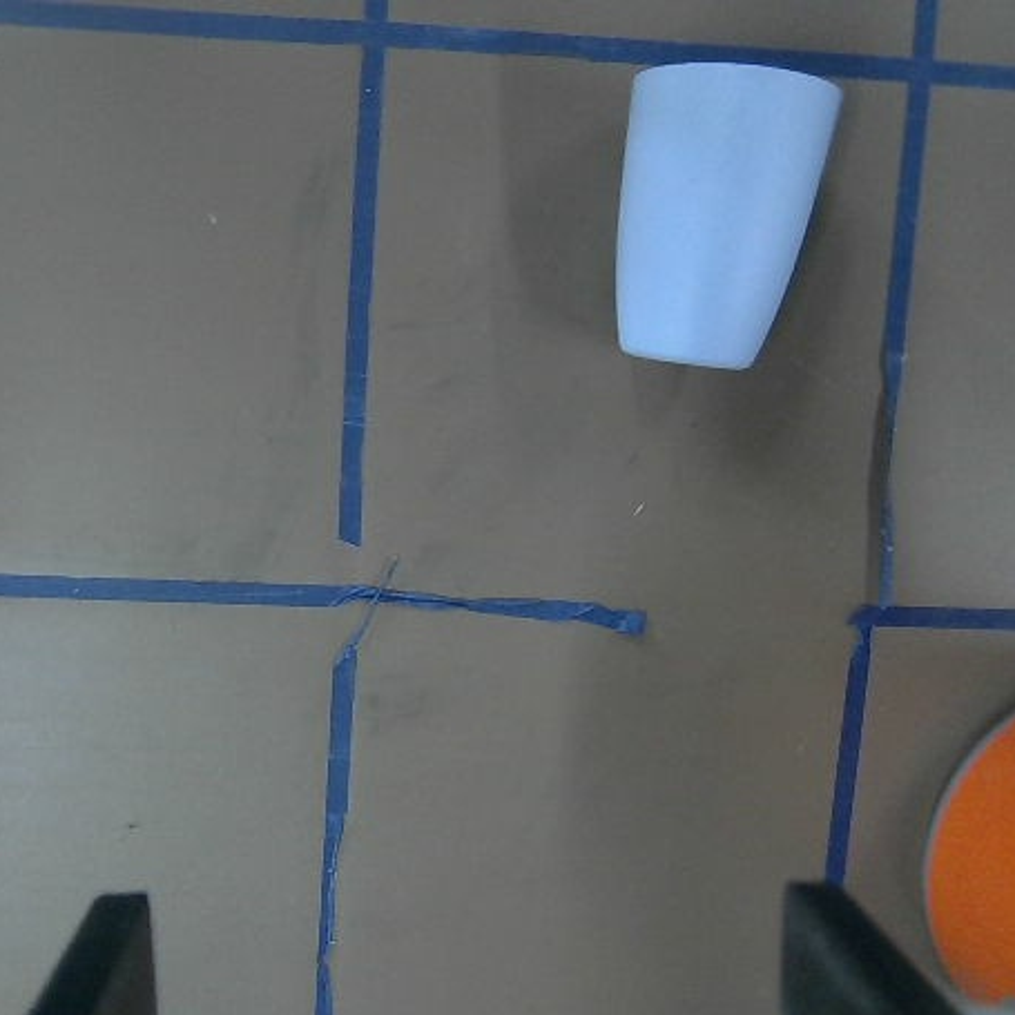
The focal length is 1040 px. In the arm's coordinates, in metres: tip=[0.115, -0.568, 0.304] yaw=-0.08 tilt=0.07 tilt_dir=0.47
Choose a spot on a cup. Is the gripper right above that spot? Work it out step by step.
Cup: pixel (728, 139)
Going straight down, the gripper lands at: (377, 622)
Error right in the image ≈ 0.128 m
Error up in the image ≈ 0.185 m
Image right, in the arm's axes = (cos(yaw), sin(yaw)) = (cos(-0.08), sin(-0.08)) = (0.997, -0.080)
Image up, in the arm's axes = (-sin(yaw), cos(yaw)) = (0.080, 0.997)
Move = error right × image right + error up × image up = 0.128 × (0.997, -0.080) + 0.185 × (0.080, 0.997) = (0.142, 0.174) m
Target = tip + move = (0.115, -0.568) + (0.142, 0.174) = (0.257, -0.394) m
Length of the move = √(0.142² + 0.174²) = 0.225 m
Lined up (within 0.02 m)? 0.225 ≥ 0.02, so no
